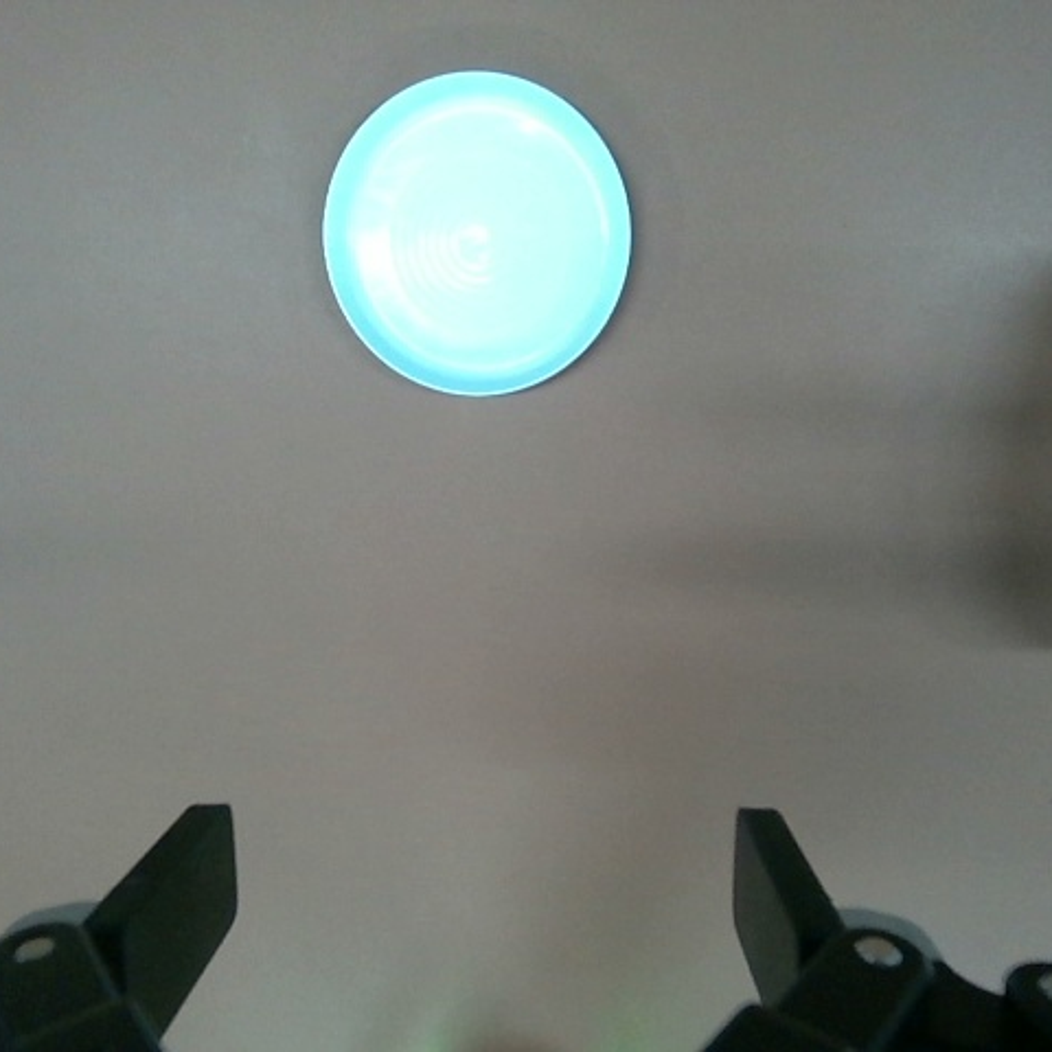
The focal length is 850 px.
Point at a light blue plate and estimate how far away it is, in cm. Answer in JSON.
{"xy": [478, 229], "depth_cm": 52.1}
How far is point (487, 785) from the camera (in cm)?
62.2
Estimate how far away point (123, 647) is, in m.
0.610
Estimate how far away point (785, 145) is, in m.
0.502
